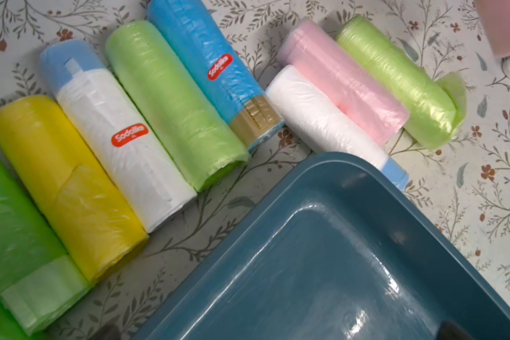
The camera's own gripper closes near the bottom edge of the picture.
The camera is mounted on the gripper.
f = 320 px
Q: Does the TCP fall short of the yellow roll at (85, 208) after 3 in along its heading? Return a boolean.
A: true
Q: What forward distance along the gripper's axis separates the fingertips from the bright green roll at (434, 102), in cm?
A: approx. 23.0 cm
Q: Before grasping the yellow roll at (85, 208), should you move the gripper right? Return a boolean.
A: false
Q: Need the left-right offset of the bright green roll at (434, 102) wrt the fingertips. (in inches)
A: 6.0 in to the right
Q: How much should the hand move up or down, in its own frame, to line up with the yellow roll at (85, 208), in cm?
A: 3.6 cm down
